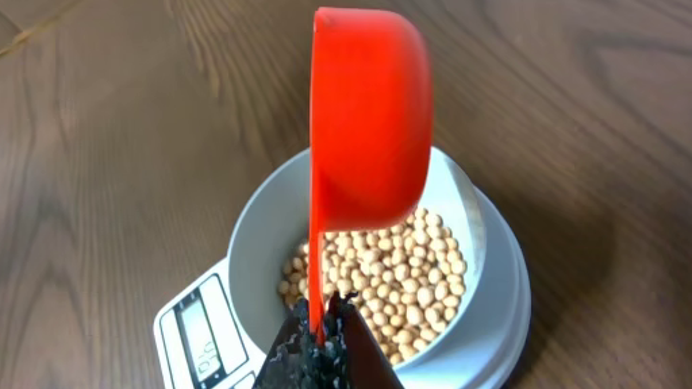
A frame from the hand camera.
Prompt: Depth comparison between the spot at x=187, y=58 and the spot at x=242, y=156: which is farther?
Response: The spot at x=187, y=58.

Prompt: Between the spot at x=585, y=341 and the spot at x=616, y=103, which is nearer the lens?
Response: The spot at x=585, y=341.

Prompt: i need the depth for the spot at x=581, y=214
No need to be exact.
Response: Approximately 10 in.

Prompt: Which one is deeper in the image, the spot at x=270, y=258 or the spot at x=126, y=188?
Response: The spot at x=126, y=188.

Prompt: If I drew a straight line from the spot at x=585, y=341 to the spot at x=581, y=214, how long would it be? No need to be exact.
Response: Approximately 3 in.

